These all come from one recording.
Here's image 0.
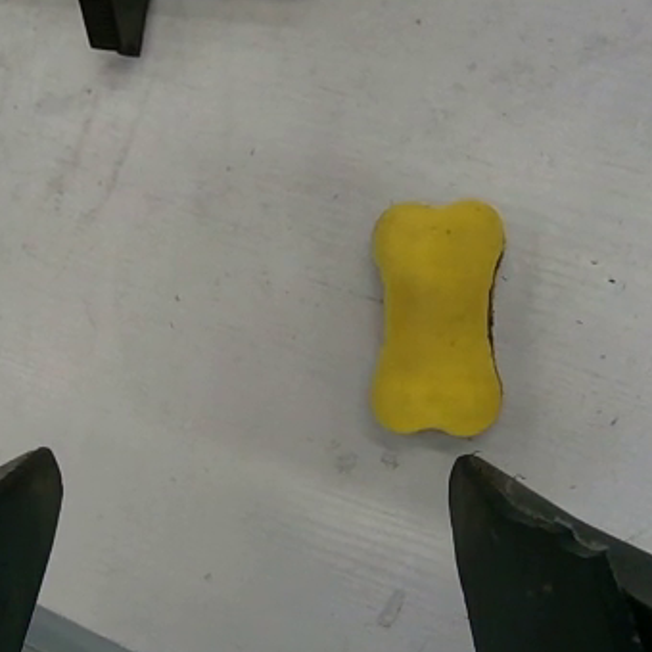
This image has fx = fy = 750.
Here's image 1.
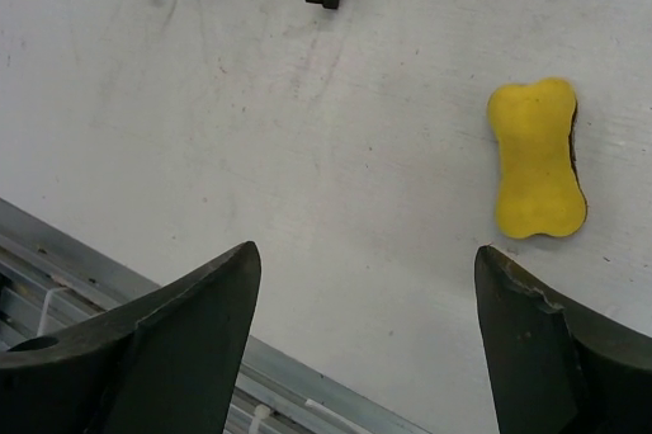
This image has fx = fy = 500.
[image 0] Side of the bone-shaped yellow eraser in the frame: right.
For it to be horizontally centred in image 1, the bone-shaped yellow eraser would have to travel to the left.
